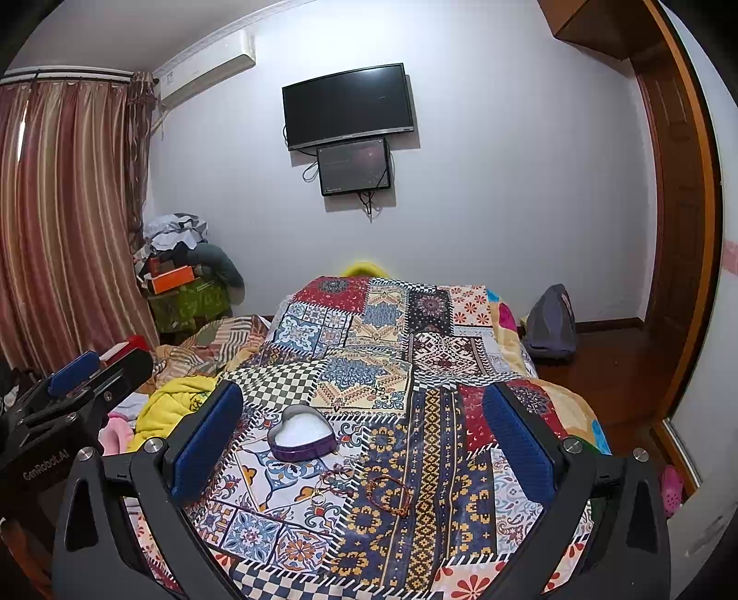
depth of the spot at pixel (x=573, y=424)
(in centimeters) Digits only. 31.5
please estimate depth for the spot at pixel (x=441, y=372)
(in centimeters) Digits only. 63.8
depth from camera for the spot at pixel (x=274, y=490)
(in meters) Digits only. 0.308
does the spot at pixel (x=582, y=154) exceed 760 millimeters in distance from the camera Yes.
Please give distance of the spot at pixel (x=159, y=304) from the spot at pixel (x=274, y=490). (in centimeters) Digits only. 177.1
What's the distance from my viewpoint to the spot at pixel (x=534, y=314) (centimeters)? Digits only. 146.1
